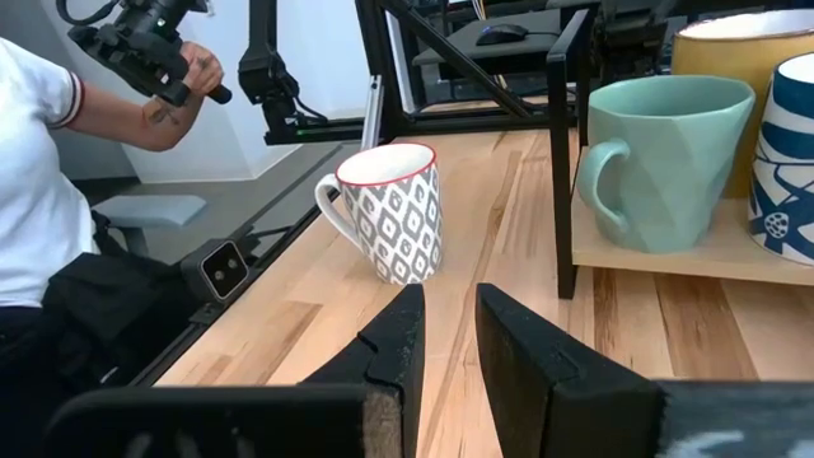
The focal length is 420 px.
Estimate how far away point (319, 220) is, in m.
0.51
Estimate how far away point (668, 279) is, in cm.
32.0
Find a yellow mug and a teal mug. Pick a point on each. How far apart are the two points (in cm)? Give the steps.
Yellow mug: at (733, 46), depth ~ 24.6 cm
Teal mug: at (665, 120), depth ~ 22.1 cm
Difference across the image ~ 7.5 cm
Depth difference = 24.6 - 22.1 = 2.5 cm
Total distance = sqrt(difference across the image**2 + depth difference**2) = sqrt(7.5**2 + 2.5**2) = 7.9 cm
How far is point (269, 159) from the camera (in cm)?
310.8
